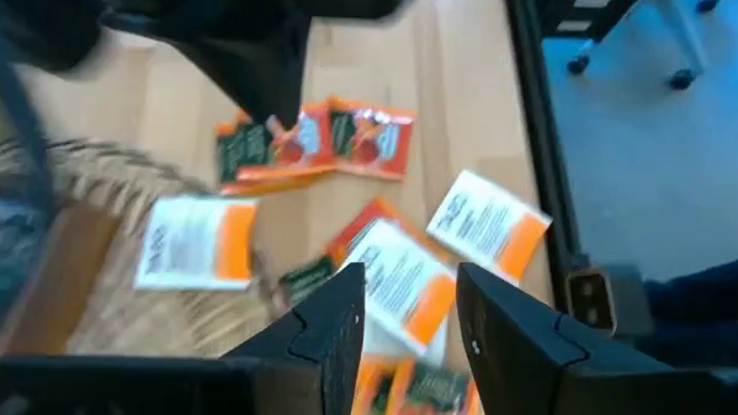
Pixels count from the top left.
Tell me the distance from the viewpoint to the surface at 561,95.
=> 52.8 in
Give me the difference in range between the surface at 579,136 and the surface at 402,148, the first being farther.
=> 37.9 in
Tell me how far it is between the surface at 389,95 and the surface at 579,136.
=> 45.7 in
